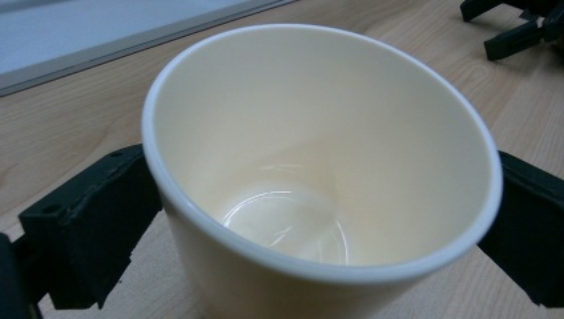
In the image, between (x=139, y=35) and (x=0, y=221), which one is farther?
(x=139, y=35)

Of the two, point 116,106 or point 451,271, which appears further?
point 116,106

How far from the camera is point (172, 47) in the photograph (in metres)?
0.240

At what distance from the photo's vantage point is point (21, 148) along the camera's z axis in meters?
0.158

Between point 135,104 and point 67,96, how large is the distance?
4.4cm

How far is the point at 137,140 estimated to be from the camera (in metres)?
0.172

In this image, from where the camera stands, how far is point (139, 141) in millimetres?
171

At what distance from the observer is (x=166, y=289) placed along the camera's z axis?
122mm

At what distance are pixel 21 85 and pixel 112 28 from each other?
0.241ft

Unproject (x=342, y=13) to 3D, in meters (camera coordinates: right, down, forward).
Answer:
(0.068, -0.166, 0.326)

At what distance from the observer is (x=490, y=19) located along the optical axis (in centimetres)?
37.6

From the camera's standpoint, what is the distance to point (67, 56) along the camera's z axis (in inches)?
7.59

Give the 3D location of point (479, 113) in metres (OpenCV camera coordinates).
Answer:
(0.161, -0.038, 0.234)

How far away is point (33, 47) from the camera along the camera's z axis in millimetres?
193

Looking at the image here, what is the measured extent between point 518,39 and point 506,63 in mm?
34

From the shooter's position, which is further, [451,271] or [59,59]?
[59,59]

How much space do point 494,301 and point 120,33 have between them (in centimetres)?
28.7
